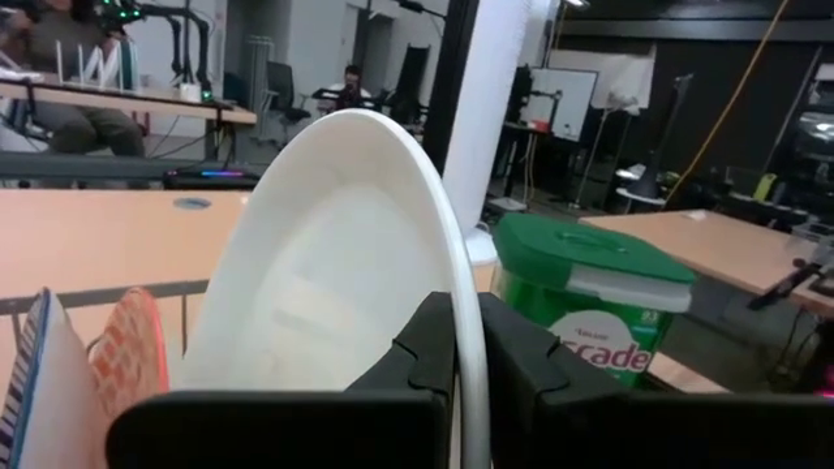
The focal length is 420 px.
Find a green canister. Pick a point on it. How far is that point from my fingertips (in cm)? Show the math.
Where the fingertips would meet: pixel (460, 312), depth: about 11.0 cm
Green canister: pixel (587, 279), depth: about 34.3 cm
Forward = object depth - fingertip depth = 34.3 - 11.0 = 23.3 cm
Right of the fingertips: about 12.5 cm
Down from the fingertips: about 1.4 cm
Distance = sqrt(forward^2 + right^2 + down^2) = sqrt(23.3^2 + 12.5^2 + 1.4^2) = 26.5 cm
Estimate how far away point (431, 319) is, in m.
0.085
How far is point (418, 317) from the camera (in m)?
0.087
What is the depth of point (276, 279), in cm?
22.4
